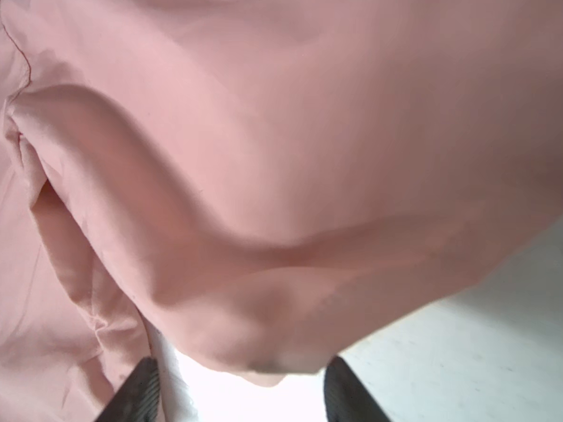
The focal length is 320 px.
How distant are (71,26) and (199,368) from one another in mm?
202

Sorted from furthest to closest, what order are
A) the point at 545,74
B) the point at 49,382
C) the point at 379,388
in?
the point at 49,382, the point at 379,388, the point at 545,74

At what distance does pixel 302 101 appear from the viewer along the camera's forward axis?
142 millimetres

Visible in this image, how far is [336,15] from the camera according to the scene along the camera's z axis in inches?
5.44

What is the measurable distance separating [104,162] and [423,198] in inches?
5.90

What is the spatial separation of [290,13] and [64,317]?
8.59 inches

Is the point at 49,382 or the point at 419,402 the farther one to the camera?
the point at 49,382

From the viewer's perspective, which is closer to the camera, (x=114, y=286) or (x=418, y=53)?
(x=418, y=53)

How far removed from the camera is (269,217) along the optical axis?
6.00 inches

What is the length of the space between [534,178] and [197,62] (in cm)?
15.0

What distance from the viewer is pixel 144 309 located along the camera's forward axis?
14.3 centimetres

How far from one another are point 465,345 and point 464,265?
1.27 inches

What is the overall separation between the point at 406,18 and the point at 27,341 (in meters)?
0.288

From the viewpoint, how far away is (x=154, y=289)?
0.464 ft

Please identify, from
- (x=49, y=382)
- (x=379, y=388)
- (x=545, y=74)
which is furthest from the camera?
(x=49, y=382)

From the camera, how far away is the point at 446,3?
0.136 m

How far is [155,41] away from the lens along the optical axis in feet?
0.490

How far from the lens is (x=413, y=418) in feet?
0.507

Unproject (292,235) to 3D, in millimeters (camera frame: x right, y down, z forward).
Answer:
(4, 10, 153)

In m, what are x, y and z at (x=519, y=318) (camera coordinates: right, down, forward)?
(0.095, 0.040, 0.145)

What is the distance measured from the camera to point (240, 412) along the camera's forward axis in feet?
0.573

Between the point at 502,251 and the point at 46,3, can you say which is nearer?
the point at 502,251

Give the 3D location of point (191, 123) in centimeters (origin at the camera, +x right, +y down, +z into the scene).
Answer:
(-4.6, -4.2, 15.5)
